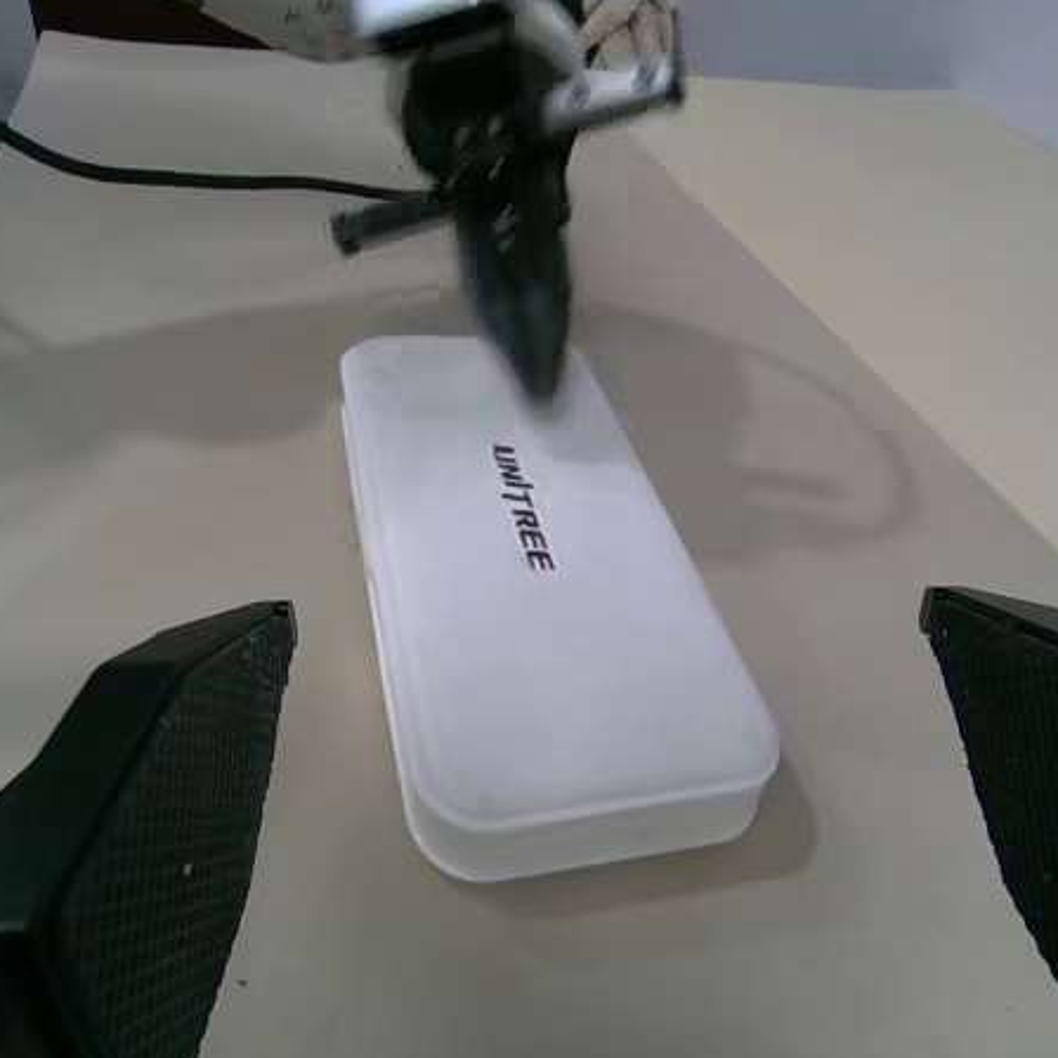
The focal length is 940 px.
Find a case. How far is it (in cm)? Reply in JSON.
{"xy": [539, 612], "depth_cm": 22.7}
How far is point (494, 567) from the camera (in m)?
0.237
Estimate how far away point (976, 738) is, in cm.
9.1
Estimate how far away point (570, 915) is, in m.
0.191
